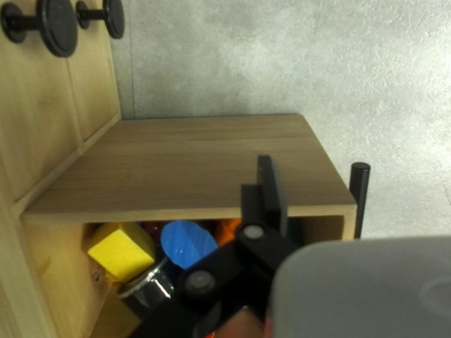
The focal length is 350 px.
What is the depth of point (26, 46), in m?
0.169
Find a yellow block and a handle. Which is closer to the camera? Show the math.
Yellow block: pixel (121, 250), depth ~ 26.0 cm
Handle: pixel (53, 21), depth ~ 15.5 cm
Depths: 15.5 < 26.0
Closer to the camera: handle
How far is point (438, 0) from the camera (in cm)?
26.3
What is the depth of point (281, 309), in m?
0.071
